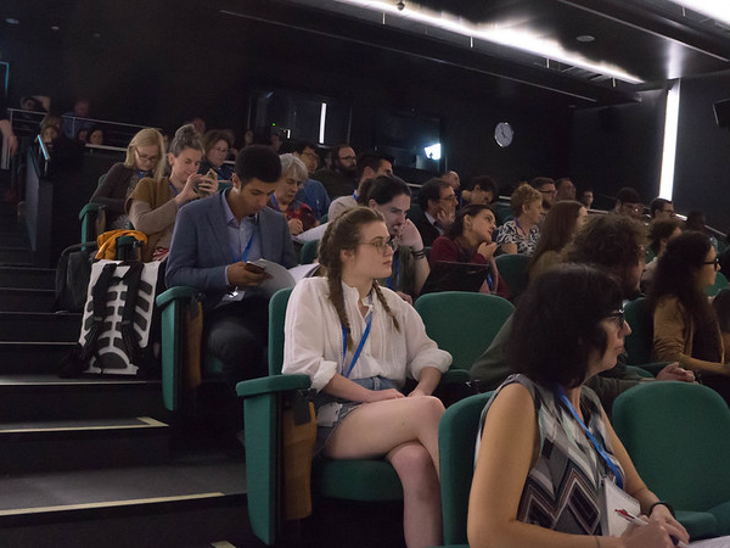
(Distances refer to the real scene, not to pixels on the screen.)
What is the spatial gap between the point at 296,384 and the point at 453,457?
2.10 ft

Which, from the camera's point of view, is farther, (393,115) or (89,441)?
(393,115)

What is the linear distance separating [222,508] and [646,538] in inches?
56.3

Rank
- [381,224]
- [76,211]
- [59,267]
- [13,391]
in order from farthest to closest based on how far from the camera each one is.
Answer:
[76,211] → [59,267] → [13,391] → [381,224]

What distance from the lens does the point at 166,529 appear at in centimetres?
229

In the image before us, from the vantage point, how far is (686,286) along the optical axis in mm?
3012

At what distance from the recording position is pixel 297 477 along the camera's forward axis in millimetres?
2058

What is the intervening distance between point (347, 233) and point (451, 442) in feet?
3.30

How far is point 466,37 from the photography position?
1009 centimetres

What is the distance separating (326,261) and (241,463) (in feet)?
2.99

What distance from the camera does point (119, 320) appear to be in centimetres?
316

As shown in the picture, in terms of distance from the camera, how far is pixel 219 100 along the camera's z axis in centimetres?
1103

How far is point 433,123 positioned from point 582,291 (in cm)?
1130

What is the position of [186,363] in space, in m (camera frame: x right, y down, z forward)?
(-0.65, 0.33, 2.94)

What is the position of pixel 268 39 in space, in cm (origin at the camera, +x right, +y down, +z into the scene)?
(-127, -309, 1061)

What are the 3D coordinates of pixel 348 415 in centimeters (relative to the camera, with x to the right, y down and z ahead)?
(-4, 38, 214)

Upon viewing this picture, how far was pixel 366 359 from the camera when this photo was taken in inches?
90.4

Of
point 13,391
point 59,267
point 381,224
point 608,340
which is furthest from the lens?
point 59,267

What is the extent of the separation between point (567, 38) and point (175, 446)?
8.08 m

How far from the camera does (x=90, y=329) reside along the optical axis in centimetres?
319

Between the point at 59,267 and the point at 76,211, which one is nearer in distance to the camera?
the point at 59,267

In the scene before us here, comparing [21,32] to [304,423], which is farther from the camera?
[21,32]

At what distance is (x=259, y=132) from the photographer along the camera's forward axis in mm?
8816
